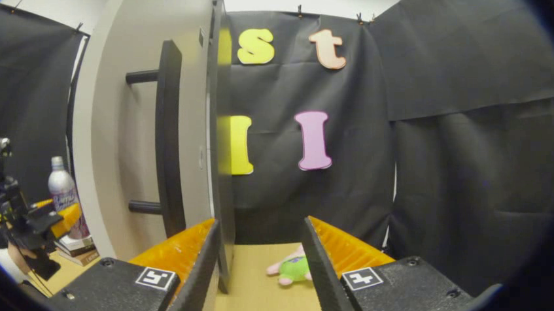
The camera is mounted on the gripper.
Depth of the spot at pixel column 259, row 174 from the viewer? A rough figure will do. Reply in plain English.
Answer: It's roughly 1.04 metres from the lens.
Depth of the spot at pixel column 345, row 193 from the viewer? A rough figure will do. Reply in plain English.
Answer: It's roughly 1.08 metres from the lens.
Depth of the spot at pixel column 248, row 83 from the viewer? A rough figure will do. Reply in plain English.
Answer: It's roughly 1.02 metres from the lens.
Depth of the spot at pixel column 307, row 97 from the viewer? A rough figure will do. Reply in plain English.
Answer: It's roughly 1.05 metres from the lens.
